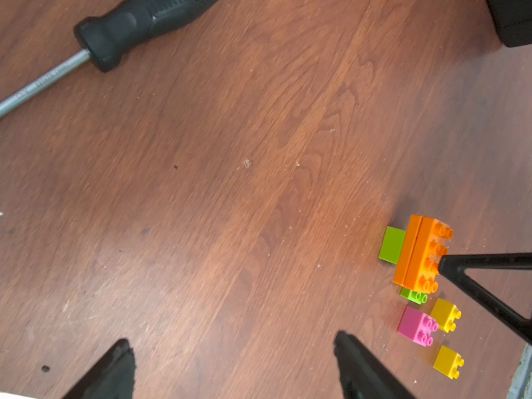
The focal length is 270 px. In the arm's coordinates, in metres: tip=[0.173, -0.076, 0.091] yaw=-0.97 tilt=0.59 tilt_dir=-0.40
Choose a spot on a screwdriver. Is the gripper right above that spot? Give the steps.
Screwdriver: at (151, 6)
Where the gripper would land: (170, 253)
Error right in the image ≈ -0.008 m
Error up in the image ≈ 0.126 m
Image right, in the arm's axes = (cos(yaw), sin(yaw)) = (cos(-0.97), sin(-0.97)) = (0.565, -0.825)
Image up, in the arm's axes = (-sin(yaw), cos(yaw)) = (0.825, 0.565)
Move = error right × image right + error up × image up = -0.008 × (0.565, -0.825) + 0.126 × (0.825, 0.565) = (0.099, 0.078) m
Target = tip + move = (0.173, -0.076) + (0.099, 0.078) = (0.272, 0.002) m
Length of the move = √(0.099² + 0.078²) = 0.126 m
Lined up (within 0.02 m)? 0.126 ≥ 0.02, so no
